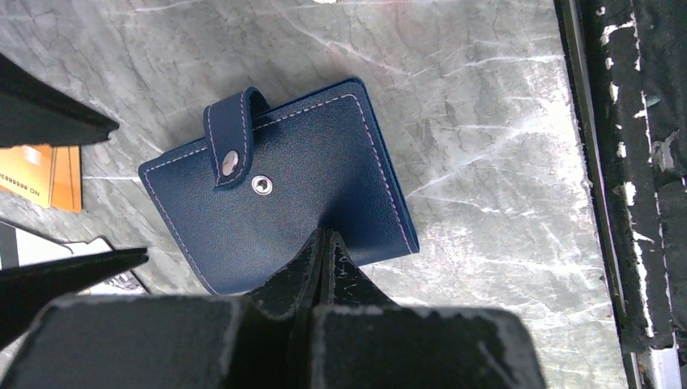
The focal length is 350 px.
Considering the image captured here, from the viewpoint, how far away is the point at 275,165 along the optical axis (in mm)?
139

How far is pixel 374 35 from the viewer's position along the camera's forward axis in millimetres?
131

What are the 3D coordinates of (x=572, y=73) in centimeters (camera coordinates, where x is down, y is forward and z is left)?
(-4.4, 12.4, -8.3)

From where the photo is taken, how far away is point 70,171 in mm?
178

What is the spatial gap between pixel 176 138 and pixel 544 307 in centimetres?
18.8

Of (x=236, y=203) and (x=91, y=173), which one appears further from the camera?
(x=91, y=173)

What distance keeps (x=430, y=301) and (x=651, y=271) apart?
0.092 metres

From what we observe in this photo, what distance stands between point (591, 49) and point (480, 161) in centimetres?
5.3

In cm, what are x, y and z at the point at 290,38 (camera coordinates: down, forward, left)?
(-6.2, 13.7, 2.1)

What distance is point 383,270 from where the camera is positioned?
16.8 cm

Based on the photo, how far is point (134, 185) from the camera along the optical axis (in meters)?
0.177

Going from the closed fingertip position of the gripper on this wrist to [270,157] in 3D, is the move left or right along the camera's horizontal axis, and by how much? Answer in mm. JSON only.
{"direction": "left", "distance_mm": 22}

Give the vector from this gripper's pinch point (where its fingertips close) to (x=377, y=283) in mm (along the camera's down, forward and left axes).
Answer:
(25, 22, -23)

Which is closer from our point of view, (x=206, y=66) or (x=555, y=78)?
(x=555, y=78)

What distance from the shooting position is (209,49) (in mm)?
145

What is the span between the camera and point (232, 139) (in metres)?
0.129

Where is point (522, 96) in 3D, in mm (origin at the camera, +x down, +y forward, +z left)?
(-37, 130, -67)

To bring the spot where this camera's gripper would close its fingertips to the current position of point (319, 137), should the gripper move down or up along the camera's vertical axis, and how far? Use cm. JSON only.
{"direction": "up", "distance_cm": 4.0}

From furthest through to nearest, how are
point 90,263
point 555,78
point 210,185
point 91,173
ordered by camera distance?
point 91,173
point 210,185
point 555,78
point 90,263

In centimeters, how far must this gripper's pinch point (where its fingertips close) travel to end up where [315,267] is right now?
5.0

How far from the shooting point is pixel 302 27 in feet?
0.443

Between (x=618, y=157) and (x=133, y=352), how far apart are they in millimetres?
162

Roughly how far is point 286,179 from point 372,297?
74 millimetres

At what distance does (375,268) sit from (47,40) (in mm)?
183

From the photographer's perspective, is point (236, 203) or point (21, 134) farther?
point (236, 203)

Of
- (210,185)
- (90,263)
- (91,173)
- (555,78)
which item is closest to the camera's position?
(90,263)

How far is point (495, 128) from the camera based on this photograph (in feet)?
0.445
